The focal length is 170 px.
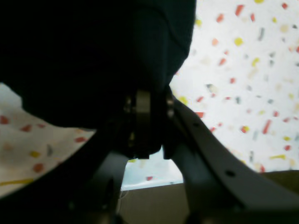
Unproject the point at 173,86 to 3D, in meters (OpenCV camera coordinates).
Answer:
(0.027, -0.028, 0.188)

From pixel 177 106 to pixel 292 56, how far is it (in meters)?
0.210

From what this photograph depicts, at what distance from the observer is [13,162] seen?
6.61 inches

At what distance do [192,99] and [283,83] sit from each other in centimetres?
12.7

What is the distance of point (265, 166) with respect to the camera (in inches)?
9.11

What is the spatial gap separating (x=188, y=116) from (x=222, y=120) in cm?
13.6

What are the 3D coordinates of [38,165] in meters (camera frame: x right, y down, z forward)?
(-0.111, 0.054, 0.173)

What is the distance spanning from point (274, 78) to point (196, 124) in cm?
19.1

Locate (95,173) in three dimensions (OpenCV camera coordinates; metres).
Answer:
(-0.018, 0.021, 0.058)

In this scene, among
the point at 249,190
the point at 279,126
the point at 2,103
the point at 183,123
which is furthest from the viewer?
the point at 279,126

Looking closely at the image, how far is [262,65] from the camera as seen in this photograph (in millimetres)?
204

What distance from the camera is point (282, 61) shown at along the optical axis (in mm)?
209

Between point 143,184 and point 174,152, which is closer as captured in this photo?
point 174,152

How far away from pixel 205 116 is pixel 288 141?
0.449ft

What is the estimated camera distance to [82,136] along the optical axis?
0.581ft

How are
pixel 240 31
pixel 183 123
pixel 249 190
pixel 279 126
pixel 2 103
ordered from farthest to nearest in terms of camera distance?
1. pixel 279 126
2. pixel 240 31
3. pixel 2 103
4. pixel 183 123
5. pixel 249 190

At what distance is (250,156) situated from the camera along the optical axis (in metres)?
0.224

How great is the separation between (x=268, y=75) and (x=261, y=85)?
0.016 meters

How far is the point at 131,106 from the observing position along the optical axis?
0.313ft

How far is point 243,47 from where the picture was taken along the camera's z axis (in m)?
0.195

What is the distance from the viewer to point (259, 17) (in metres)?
0.192

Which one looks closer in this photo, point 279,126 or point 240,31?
point 240,31

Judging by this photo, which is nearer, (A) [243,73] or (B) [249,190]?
(B) [249,190]
